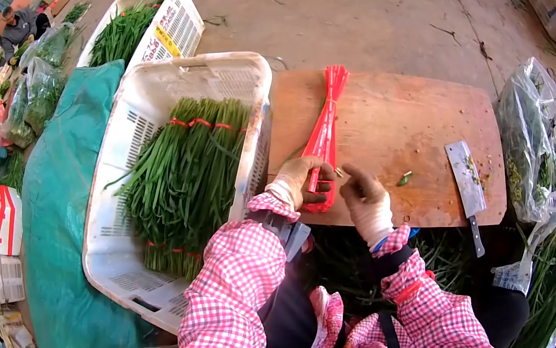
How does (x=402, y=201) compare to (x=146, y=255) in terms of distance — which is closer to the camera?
(x=402, y=201)

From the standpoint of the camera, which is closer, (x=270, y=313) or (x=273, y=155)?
(x=270, y=313)

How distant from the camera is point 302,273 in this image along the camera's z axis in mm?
731

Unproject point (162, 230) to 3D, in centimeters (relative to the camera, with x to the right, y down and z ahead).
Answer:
(-32.2, 16.0, 62.6)

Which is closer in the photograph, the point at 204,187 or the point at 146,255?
the point at 204,187

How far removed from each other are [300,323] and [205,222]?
1.188 feet

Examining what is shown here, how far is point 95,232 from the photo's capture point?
0.546 meters

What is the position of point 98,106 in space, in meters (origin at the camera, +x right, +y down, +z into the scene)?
(-0.544, -0.204, 0.579)

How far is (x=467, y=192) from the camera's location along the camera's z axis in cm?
43.8

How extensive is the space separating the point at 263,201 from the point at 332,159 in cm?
21.8

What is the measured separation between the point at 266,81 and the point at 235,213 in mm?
283

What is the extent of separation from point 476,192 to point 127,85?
0.960 metres

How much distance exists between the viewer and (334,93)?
529 millimetres

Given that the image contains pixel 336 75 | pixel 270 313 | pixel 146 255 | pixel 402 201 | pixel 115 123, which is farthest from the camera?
pixel 146 255

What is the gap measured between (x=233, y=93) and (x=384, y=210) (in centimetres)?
53.7

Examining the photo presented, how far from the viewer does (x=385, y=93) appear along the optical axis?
0.520m

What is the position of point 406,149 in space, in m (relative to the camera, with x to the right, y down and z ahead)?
(0.283, -0.054, 0.489)

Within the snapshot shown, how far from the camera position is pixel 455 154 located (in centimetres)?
46.3

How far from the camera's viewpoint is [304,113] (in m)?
0.546

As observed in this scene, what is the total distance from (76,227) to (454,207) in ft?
3.172

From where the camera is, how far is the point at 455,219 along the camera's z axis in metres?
0.440

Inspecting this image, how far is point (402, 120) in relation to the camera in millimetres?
503

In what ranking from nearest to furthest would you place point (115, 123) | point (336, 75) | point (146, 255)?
point (336, 75), point (115, 123), point (146, 255)
